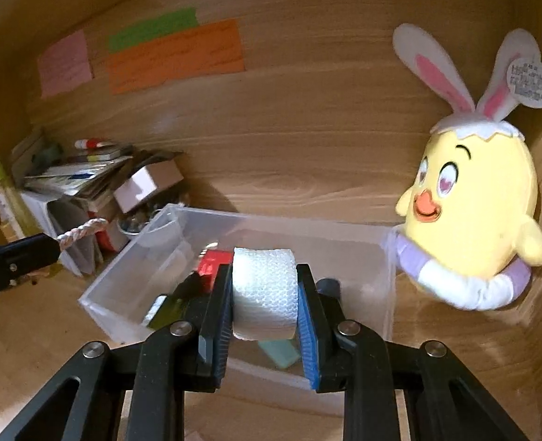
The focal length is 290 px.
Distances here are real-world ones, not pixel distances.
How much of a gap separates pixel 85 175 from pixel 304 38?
12.32 inches

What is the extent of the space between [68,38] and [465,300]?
1.929 ft

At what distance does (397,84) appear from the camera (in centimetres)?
26.9

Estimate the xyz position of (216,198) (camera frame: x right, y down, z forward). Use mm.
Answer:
(-80, -32, 416)

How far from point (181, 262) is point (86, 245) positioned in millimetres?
148

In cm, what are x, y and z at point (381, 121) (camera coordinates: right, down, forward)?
(12.8, -11.2, 30.0)

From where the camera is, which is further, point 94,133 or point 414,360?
point 94,133

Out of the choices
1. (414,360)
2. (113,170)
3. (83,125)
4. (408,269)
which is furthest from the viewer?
(83,125)

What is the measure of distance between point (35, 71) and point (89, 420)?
0.58 metres

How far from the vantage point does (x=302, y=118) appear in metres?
0.32

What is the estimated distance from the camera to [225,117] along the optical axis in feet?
1.12

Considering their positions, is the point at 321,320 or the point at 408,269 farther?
the point at 408,269

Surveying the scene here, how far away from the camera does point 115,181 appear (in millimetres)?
328

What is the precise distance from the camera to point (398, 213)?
0.34 metres

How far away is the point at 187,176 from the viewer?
1.328 ft

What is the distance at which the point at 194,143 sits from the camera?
37.1 cm

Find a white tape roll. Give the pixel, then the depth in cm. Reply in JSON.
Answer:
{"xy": [264, 290], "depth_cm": 10.7}

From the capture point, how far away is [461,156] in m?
0.20

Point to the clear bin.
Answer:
[389, 267]
